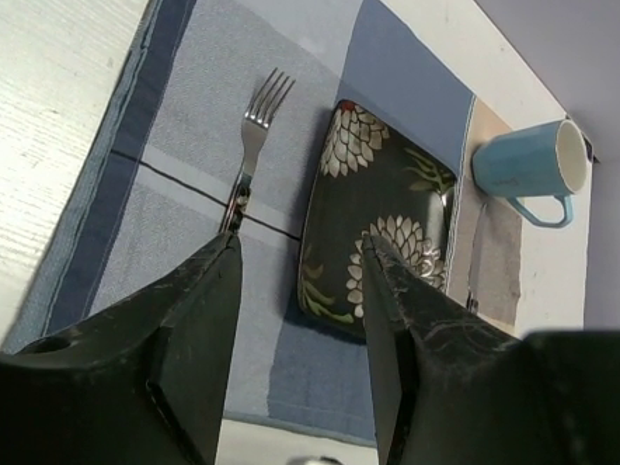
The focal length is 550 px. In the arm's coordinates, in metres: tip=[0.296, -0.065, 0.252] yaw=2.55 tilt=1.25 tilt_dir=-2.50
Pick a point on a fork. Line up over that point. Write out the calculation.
Fork: pixel (261, 113)
Going straight down, the gripper lands at: (16, 279)
Gap right in the picture ≈ 0.163 m
Gap up in the picture ≈ 0.139 m
Picture right, in the arm's axes = (cos(yaw), sin(yaw)) = (cos(2.55), sin(2.55)) = (-0.830, 0.558)
Picture up, in the arm's axes = (-sin(yaw), cos(yaw)) = (-0.558, -0.830)
Move = gap right × picture right + gap up × picture up = 0.163 × (-0.830, 0.558) + 0.139 × (-0.558, -0.830) = (-0.213, -0.024) m
New position = tip + move = (0.296, -0.065) + (-0.213, -0.024) = (0.083, -0.089) m
Length of the move = √((-0.213)² + (-0.024)²) = 0.214 m
Lined up to begin with (within 0.02 m)? 0.214 ≥ 0.02, so no
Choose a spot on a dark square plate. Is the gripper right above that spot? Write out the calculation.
Dark square plate: pixel (382, 186)
Going straight down, the gripper lands at: (16, 279)
Gap right in the picture ≈ 0.306 m
Gap up in the picture ≈ 0.100 m
Picture right, in the arm's axes = (cos(yaw), sin(yaw)) = (cos(2.55), sin(2.55)) = (-0.830, 0.558)
Picture up, in the arm's axes = (-sin(yaw), cos(yaw)) = (-0.558, -0.830)
Move = gap right × picture right + gap up × picture up = 0.306 × (-0.830, 0.558) + 0.100 × (-0.558, -0.830) = (-0.310, 0.088) m
New position = tip + move = (0.296, -0.065) + (-0.310, 0.088) = (-0.014, 0.023) m
Length of the move = √((-0.310)² + 0.088²) = 0.322 m
Lined up (within 0.02 m)? 0.322 ≥ 0.02, so no
